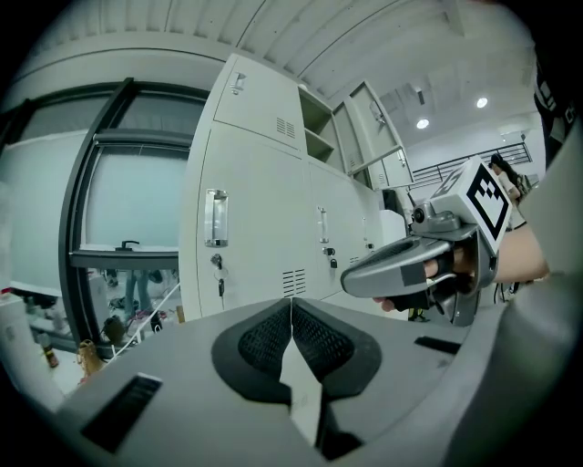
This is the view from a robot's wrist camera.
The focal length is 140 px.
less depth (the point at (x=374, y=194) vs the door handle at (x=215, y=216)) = The door handle at (x=215, y=216)
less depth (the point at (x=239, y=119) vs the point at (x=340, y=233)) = The point at (x=239, y=119)
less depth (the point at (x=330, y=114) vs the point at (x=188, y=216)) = The point at (x=188, y=216)
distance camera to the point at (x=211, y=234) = 23.2cm
